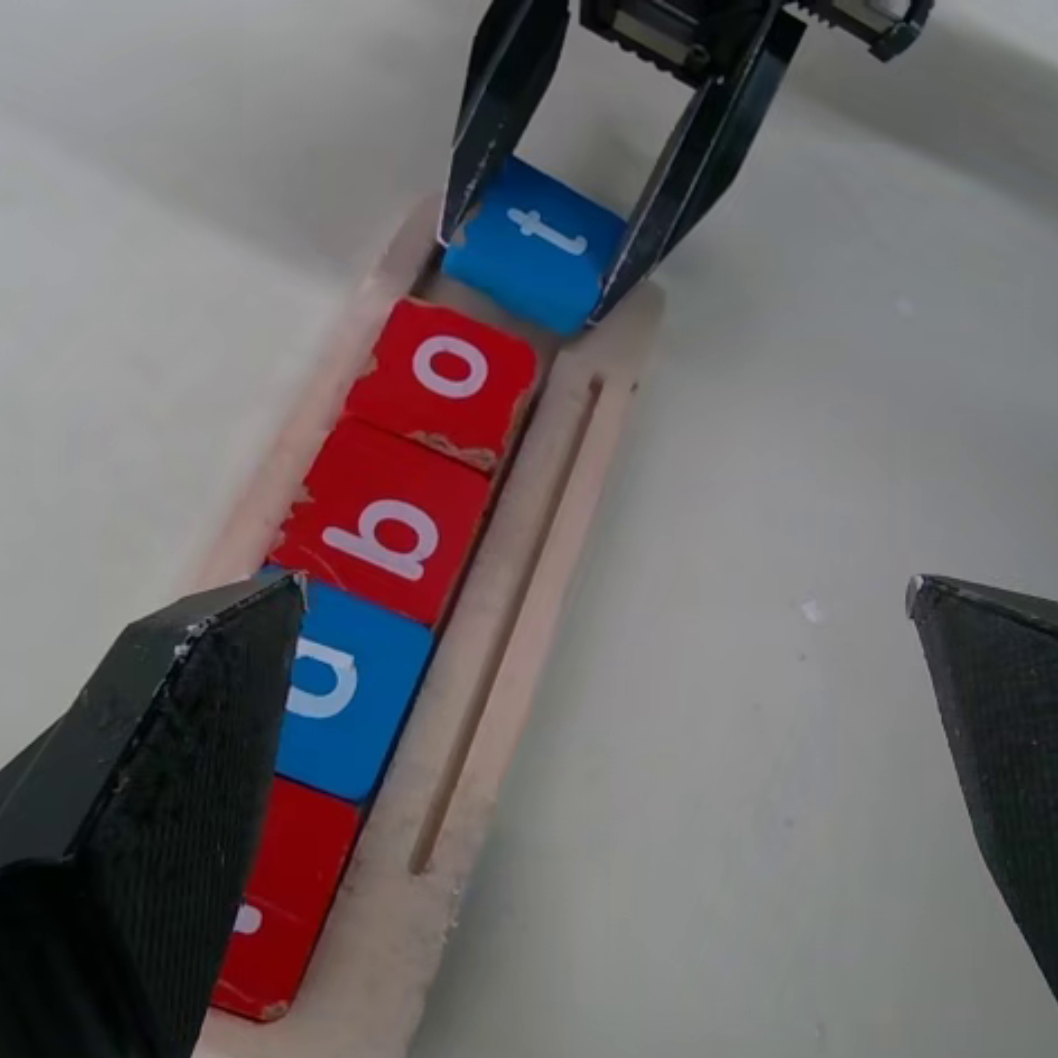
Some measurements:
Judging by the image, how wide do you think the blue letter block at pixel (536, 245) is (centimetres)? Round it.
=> 3
